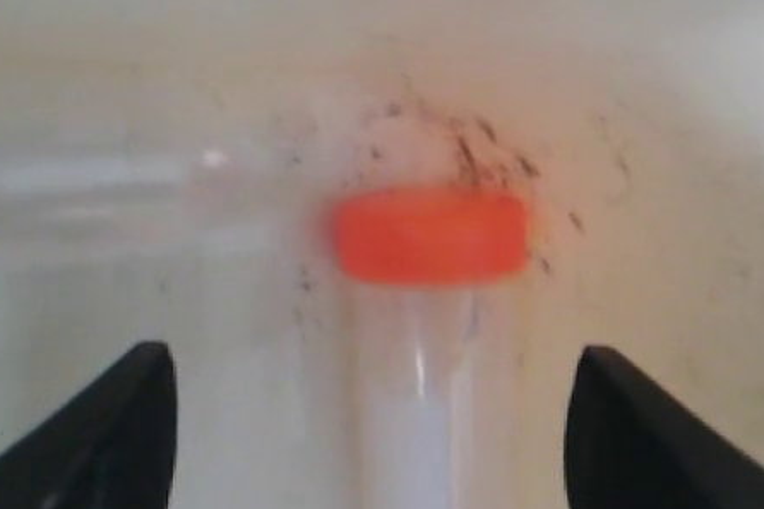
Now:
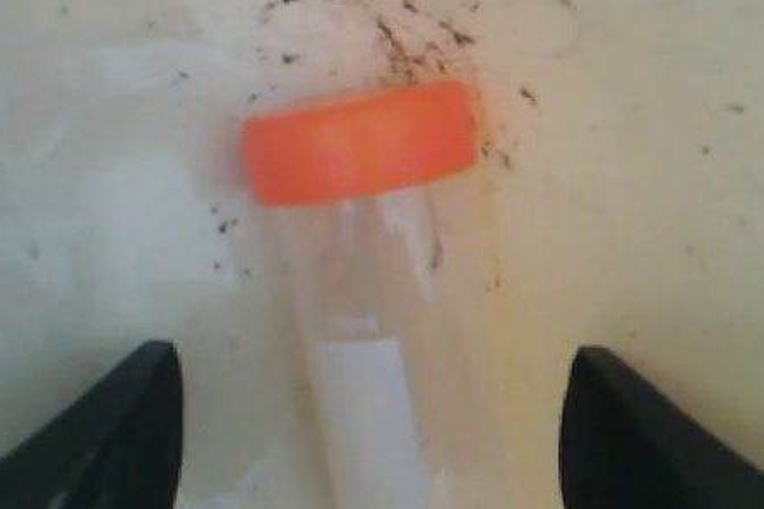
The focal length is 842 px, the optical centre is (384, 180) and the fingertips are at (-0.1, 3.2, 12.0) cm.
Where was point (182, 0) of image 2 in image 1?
[305, 103]
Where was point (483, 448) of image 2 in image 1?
[493, 494]
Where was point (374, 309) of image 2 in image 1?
[423, 376]
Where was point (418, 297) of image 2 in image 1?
[460, 371]
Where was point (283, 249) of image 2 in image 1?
[355, 313]
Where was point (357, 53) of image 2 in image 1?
[436, 162]
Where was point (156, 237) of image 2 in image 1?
[254, 286]
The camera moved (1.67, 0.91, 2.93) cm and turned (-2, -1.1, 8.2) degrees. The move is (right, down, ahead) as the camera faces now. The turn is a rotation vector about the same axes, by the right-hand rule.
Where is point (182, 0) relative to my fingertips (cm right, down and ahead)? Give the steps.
Match in image 1: (305, 103)
Lens distortion: small
Without the rotation = (305, 103) rotated by (2, 1.1, -8.2) degrees = (309, 84)
Disparity in x = 309 − 182 = 127 px
Pixels from centre = 309 − 384 = -75 px
Depth = (focal length × move right − pixels from centre × move ahead) ÷ disparity = (842 × 1.67 − (-75) × 2.93) ÷ 127 = (1406.14 − (-219.75)) ÷ 127 = 1625.89 ÷ 127 = 12.8 cm
Right of the camera = (x − centre x) × depth ÷ focal length = (182 − 384) × 12.8 ÷ 842 = -3.1 cm
Down from the camera = (y − centre y) × depth ÷ focal length = (0 − 180) × 12.8 ÷ 842 = -2.7 cm
Offset = (right, down, depth) − fingertips = (-3.1, -2.7, 12.8) − (-0.1, 3.2, 12.0) = (-3.0, -5.9, 0.8) cm
Would closing now pinch that exact spot? no
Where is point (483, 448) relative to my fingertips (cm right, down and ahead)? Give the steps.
Match in image 1: (493, 494)
Lens distortion: small
Without the rotation = (493, 494) rotated by (2, 1.1, -8.2) degrees = (549, 442)
Disparity in x = 549 − 483 = 66 px
Pixels from centre = 549 − 384 = 165 px
Depth = (focal length × move right − pixels from centre × move ahead) ÷ disparity = (842 × 1.67 − 165 × 2.93) ÷ 66 = (1406.14 − 483.45) ÷ 66 = 922.69 ÷ 66 = 14.0 cm
Right of the camera = (x − centre x) × depth ÷ focal length = (483 − 384) × 14.0 ÷ 842 = 1.6 cm
Down from the camera = (y − centre y) × depth ÷ focal length = (448 − 180) × 14.0 ÷ 842 = 4.5 cm
Offset = (right, down, depth) − fingertips = (1.6, 4.5, 14.0) − (-0.1, 3.2, 12.0) = (1.7, 1.3, 2.0) cm
Would closing now pinch that exact spot? no
